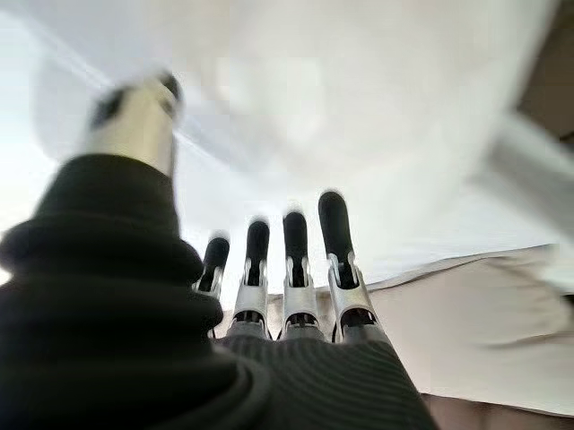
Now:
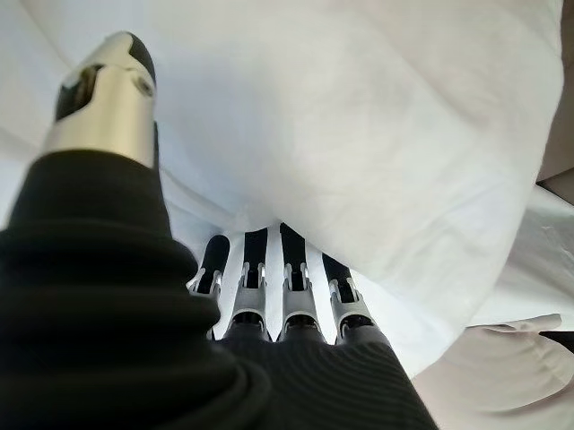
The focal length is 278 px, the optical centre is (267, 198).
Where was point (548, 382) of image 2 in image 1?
[542, 322]
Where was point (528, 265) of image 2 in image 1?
[530, 196]
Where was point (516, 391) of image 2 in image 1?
[510, 323]
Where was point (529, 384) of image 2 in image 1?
[524, 319]
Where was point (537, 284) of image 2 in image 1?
[535, 211]
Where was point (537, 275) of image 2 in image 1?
[537, 205]
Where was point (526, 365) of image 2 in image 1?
[522, 301]
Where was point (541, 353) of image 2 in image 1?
[538, 295]
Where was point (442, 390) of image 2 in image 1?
[443, 318]
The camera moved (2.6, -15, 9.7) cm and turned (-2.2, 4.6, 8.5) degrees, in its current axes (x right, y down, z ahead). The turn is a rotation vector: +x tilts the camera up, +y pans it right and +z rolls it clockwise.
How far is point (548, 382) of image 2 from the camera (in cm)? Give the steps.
In image 1: (542, 322)
Lens distortion: too large to triangulate
Depth ≈ 41.6 cm
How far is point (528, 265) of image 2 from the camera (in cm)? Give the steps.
In image 1: (530, 196)
Lens distortion: too large to triangulate
Depth ≈ 33.8 cm
